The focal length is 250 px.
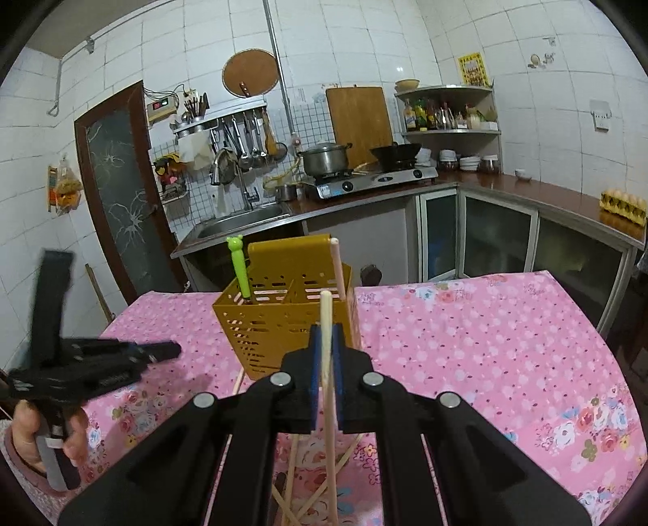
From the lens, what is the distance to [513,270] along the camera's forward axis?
1.004 metres

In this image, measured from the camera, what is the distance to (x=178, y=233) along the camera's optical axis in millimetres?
1456

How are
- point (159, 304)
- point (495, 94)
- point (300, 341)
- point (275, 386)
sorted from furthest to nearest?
point (495, 94)
point (159, 304)
point (300, 341)
point (275, 386)

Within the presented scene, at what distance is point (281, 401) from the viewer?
0.069 m

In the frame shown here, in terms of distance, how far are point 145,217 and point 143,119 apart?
0.675 metres

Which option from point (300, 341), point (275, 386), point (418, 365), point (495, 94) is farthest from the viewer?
point (495, 94)

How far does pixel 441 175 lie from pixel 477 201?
402mm

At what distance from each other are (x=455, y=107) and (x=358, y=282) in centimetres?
144.9

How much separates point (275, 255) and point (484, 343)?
304 mm

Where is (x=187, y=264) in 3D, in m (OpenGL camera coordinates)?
(-0.622, 0.008, -1.007)

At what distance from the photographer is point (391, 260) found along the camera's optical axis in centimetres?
136.4

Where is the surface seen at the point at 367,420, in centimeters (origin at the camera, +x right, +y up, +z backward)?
(1.3, -4.6, -6.3)

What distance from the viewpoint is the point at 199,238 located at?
1.073m

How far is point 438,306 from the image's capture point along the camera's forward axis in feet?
1.226

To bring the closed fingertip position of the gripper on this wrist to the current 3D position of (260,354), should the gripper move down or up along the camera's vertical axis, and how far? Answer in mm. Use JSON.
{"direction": "down", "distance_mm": 69}

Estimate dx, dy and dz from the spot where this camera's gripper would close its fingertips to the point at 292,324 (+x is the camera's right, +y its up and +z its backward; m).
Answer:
(-0.034, -0.022, -0.116)

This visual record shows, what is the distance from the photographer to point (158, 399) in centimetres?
27.5

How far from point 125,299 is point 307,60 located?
2183mm

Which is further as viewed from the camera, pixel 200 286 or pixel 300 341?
pixel 200 286

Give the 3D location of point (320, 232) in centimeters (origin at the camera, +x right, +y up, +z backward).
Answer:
(-1.9, 15.7, -116.4)

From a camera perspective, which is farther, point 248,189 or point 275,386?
point 248,189

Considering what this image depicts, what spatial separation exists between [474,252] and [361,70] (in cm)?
143.8

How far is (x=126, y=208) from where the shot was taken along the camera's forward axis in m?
1.275

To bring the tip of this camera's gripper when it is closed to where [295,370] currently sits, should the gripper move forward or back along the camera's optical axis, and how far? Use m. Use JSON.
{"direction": "back", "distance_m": 0.046}

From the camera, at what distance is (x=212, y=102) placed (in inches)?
46.91

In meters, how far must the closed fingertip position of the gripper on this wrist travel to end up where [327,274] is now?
0.170

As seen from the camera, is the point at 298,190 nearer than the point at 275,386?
No
